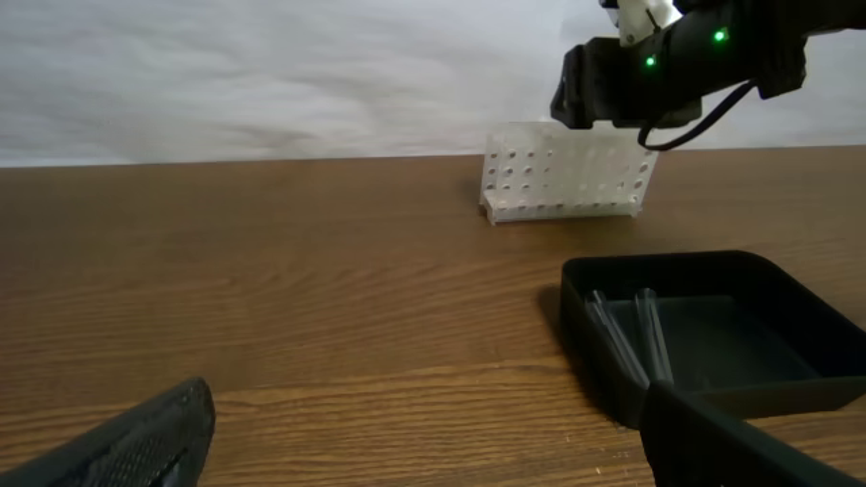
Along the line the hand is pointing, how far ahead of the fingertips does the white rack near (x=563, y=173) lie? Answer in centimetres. about 38.2 cm
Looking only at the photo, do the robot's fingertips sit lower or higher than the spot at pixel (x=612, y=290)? lower
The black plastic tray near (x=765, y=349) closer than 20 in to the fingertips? yep
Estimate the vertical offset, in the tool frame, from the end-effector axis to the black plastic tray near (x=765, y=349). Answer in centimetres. down: 14.5 cm
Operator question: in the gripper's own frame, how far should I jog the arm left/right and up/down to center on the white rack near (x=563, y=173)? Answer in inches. right: 5.4 in and down: 2.5 in
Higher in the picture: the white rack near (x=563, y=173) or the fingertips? the white rack near (x=563, y=173)
